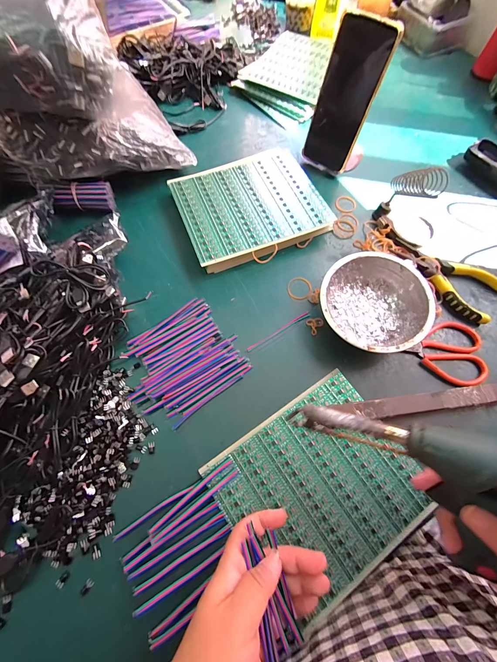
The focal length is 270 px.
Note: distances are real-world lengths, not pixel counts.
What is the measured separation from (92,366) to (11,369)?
7.1cm

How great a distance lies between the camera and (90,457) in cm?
27.8

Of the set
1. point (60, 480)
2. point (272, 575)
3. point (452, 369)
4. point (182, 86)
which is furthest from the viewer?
point (182, 86)

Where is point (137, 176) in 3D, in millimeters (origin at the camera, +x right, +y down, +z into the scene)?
(-180, -250, 441)

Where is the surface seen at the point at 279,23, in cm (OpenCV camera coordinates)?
(7.3, -71.7, 63.4)

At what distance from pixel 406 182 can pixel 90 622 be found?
0.596 metres

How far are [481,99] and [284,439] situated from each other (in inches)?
30.12

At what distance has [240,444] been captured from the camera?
29.3 centimetres

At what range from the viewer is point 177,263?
0.389 metres

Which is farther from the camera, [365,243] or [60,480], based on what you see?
[365,243]

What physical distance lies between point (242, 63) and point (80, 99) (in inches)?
15.74

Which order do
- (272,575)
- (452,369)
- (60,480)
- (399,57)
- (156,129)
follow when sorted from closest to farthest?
(272,575)
(60,480)
(452,369)
(156,129)
(399,57)

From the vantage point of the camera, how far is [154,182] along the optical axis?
0.438 meters

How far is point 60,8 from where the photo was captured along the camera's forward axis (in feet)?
0.864

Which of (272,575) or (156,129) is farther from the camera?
(156,129)

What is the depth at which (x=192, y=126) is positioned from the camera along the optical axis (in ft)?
1.584

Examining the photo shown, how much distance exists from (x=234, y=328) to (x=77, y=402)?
194 mm

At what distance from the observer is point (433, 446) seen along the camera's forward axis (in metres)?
0.192

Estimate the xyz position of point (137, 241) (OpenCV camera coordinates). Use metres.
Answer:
(-0.164, -0.132, 0.402)

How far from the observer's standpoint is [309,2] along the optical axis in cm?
58.9

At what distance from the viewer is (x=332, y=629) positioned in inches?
8.69

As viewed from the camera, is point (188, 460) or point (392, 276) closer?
point (188, 460)

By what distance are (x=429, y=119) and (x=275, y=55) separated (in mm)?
330
